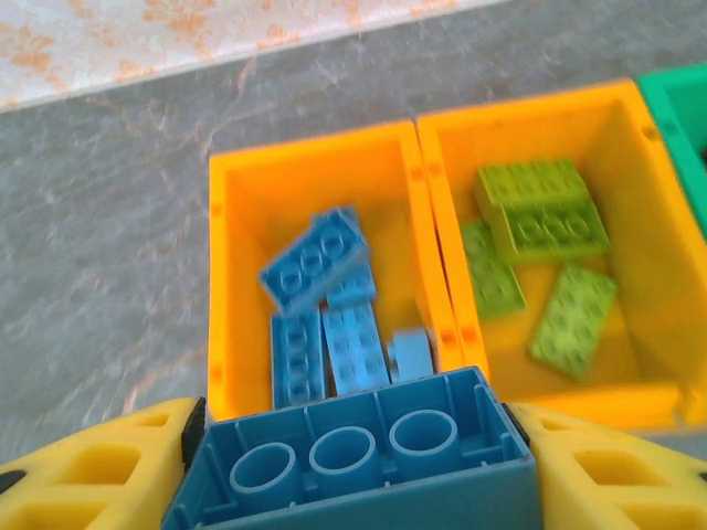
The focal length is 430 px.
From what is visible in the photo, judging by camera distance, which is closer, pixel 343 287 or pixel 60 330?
pixel 343 287

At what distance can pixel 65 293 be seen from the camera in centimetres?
32.4

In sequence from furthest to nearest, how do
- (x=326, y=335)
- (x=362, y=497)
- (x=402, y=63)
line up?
(x=402, y=63) > (x=326, y=335) > (x=362, y=497)

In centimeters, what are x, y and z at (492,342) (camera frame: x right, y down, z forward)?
(8.4, 5.1, 26.9)

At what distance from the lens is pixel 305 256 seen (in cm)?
25.5

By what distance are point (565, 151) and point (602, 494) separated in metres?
0.258

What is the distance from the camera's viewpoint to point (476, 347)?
0.196 m

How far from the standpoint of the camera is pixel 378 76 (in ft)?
1.155

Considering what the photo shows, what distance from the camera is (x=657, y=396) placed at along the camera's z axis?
0.693 ft

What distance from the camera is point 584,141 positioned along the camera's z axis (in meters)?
0.264

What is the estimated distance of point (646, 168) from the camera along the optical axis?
219 mm

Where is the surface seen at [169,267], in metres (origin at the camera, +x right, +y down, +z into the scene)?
(-0.140, 0.005, 0.320)

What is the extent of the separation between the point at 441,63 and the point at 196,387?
0.308 m

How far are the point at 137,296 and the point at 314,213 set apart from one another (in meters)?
0.145

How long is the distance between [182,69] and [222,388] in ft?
1.004

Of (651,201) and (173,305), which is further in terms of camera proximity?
(173,305)

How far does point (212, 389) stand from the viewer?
208 millimetres
